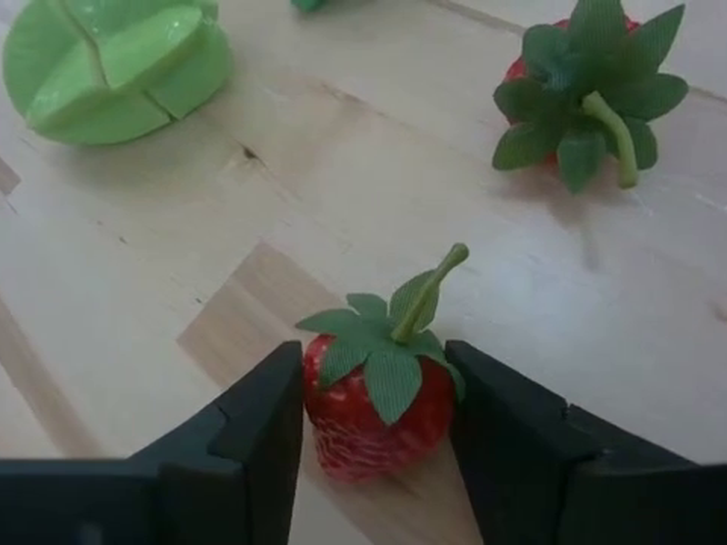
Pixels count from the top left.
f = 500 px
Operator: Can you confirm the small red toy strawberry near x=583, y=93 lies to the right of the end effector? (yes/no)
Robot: yes
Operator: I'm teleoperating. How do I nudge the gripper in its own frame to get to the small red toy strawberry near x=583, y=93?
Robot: right by 4.4 cm, up by 5.5 cm and forward by 1.5 cm
